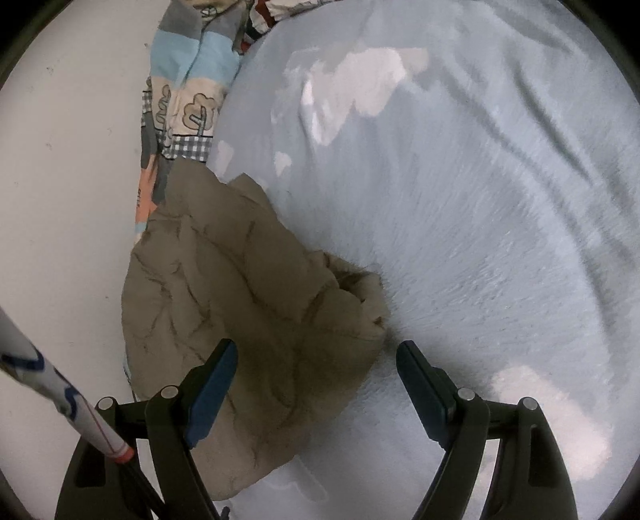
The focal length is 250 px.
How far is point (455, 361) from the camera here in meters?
0.10

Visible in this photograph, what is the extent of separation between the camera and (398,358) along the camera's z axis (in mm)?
108

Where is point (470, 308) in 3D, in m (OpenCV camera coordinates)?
(0.073, 0.015, 0.098)

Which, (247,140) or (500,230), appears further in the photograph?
(247,140)

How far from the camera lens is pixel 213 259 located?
16.7cm

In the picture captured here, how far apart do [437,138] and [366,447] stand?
0.20 metres

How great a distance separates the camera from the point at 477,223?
0.10 m

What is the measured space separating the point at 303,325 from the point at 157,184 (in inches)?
22.52

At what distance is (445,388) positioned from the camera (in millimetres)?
73

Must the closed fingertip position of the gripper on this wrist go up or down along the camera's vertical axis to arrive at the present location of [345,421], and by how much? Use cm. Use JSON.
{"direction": "down", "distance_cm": 6.5}

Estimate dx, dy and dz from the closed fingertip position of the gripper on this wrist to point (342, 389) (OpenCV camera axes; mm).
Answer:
(13, 23, -10)

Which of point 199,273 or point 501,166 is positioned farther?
point 199,273

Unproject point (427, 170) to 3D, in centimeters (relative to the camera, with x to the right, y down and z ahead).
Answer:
(6.1, -5.8, 11.6)

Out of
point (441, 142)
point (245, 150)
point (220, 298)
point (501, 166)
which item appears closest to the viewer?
point (501, 166)

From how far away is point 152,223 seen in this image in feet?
0.77

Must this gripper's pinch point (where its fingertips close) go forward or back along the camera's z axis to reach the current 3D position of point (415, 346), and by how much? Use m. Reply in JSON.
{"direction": "back", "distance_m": 0.027}

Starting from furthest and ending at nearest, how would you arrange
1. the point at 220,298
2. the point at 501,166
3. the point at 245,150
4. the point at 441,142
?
1. the point at 245,150
2. the point at 220,298
3. the point at 441,142
4. the point at 501,166

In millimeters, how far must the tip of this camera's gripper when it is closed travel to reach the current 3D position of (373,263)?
57

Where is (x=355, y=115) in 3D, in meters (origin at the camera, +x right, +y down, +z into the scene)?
(0.031, -0.121, 0.155)

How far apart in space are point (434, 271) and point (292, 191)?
144 mm

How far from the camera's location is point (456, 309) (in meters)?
0.10

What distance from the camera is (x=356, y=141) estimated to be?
0.508ft

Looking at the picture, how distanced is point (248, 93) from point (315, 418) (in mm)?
475

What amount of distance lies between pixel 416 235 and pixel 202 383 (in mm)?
122

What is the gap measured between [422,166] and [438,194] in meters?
0.02

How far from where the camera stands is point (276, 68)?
27.1 centimetres

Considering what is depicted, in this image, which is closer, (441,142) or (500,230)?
(500,230)
